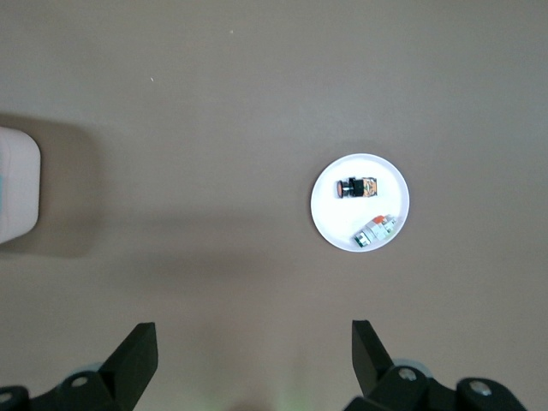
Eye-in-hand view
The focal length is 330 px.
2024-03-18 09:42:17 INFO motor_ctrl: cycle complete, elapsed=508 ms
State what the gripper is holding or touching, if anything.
Nothing
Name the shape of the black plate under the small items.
The plate is white, and it's round.
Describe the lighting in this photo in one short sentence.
The lighting is soft and a bit dim, with blurry shadows on the surface.
how about the spot at (357, 187), is it farther than 27 cm from the camera
(yes/no)
yes
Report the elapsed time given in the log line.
508 ms
